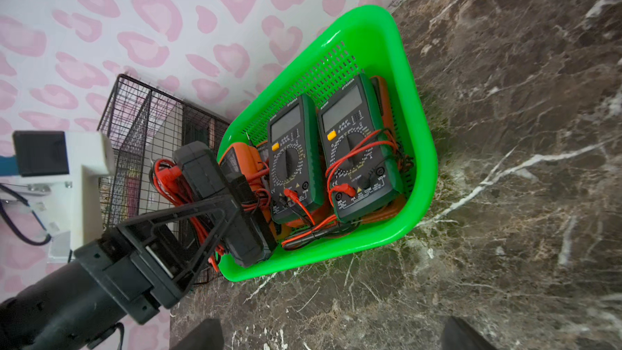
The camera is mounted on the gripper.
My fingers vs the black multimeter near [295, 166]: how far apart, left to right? left by 1.9 in
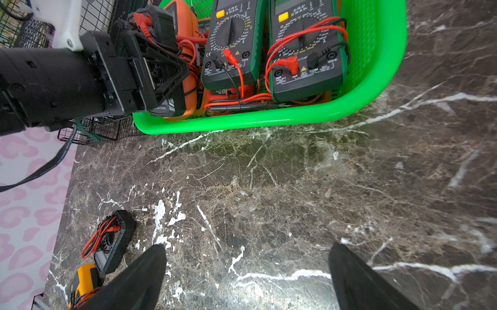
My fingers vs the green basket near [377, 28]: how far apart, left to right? right by 4.7 in
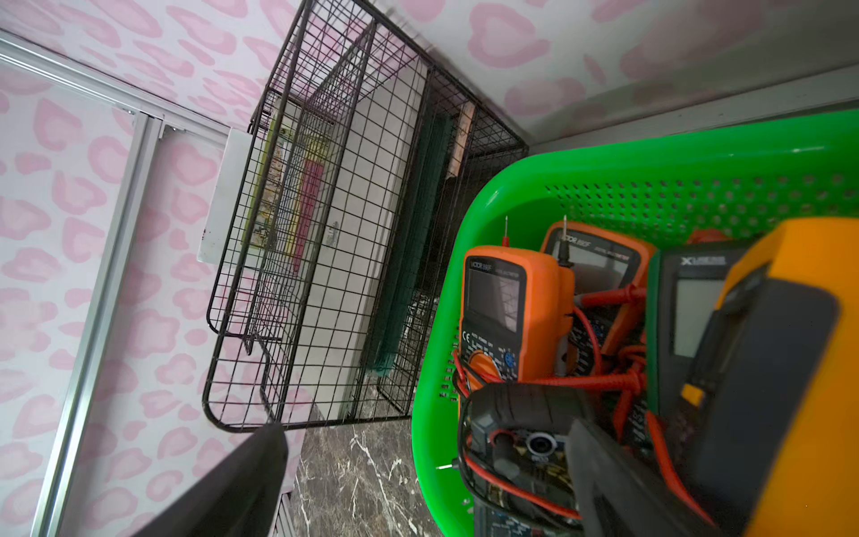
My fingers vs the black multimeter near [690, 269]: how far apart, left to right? right by 4.9 in
